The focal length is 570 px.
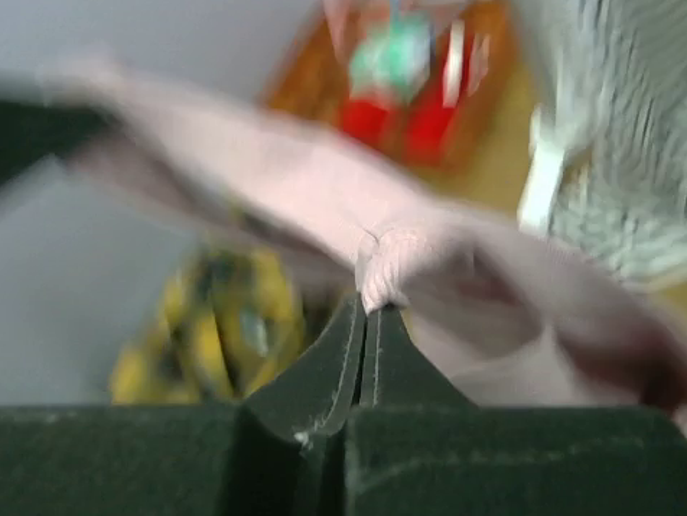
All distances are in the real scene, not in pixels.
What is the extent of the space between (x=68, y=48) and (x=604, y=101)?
1.975 feet

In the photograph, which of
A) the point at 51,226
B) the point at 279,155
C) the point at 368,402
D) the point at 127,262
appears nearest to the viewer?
the point at 368,402

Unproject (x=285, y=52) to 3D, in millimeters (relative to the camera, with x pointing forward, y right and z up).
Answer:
(880, -90, 320)

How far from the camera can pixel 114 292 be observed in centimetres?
79.4

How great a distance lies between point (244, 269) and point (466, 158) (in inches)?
11.17

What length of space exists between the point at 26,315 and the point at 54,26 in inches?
13.44

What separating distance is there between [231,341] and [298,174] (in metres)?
0.482

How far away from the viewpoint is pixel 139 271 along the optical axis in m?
0.811

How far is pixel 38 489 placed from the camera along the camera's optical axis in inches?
1.32

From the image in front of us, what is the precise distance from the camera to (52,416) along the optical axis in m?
0.036

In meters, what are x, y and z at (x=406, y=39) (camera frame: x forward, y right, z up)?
(0.642, 0.073, 0.253)

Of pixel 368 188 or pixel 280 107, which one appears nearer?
pixel 368 188

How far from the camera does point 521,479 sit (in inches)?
1.22

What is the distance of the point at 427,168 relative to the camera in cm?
63.1

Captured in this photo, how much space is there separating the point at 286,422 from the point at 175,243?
0.801 metres

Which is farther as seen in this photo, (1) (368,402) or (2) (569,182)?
(2) (569,182)

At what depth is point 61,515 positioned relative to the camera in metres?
0.033

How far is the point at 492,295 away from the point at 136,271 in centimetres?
71.6

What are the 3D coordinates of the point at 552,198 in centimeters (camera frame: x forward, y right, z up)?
(50.4, 19.1, 5.4)

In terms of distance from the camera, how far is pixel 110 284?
78.6cm

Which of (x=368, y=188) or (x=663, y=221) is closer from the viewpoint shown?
(x=368, y=188)

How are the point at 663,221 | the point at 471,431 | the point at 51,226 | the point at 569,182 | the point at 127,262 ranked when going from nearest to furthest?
1. the point at 471,431
2. the point at 663,221
3. the point at 569,182
4. the point at 51,226
5. the point at 127,262

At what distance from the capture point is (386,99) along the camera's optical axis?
2.188ft
